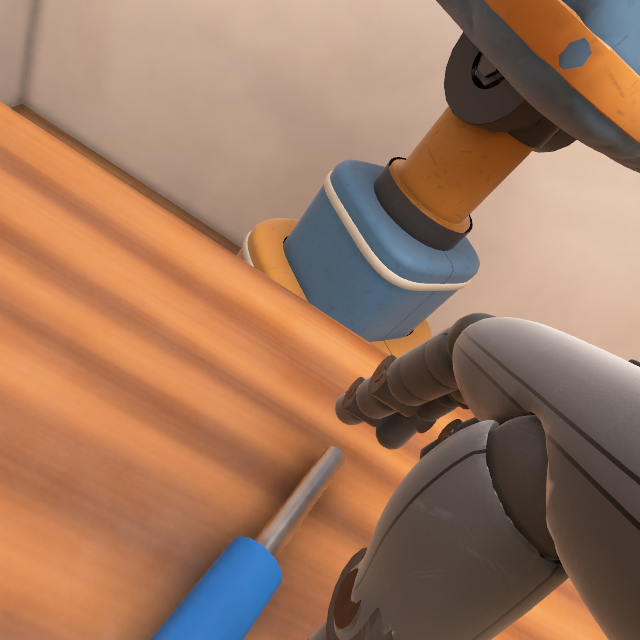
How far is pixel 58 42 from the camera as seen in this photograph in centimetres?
129.4

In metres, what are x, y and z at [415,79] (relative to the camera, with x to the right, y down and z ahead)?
(0.238, -0.600, 1.146)

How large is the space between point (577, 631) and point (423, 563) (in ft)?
0.912

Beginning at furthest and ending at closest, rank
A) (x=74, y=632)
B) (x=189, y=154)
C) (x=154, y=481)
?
(x=189, y=154) > (x=154, y=481) > (x=74, y=632)

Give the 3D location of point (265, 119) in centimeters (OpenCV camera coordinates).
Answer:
(-15.3, -56.4, 129.3)

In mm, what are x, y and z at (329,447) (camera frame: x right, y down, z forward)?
(5, 67, 242)

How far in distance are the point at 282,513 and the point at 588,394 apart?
0.160 m

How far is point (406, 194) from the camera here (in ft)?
1.657

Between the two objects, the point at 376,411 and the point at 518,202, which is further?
the point at 518,202

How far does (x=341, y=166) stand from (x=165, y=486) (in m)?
0.437

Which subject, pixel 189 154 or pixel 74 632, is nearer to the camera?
pixel 74 632

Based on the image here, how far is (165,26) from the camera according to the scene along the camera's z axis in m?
1.204

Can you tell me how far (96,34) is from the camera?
49.48 inches

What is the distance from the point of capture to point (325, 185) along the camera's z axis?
55.4 centimetres

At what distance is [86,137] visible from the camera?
145.8 cm

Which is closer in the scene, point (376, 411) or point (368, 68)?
point (376, 411)

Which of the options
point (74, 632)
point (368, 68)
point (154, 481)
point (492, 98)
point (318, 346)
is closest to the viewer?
point (74, 632)

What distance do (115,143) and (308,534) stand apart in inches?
60.27

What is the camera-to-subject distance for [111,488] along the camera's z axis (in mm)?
189

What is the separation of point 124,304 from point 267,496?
12.5 cm

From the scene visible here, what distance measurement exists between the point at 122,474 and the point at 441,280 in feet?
1.384

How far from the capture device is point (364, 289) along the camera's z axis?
52.2 centimetres

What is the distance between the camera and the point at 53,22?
4.145 ft
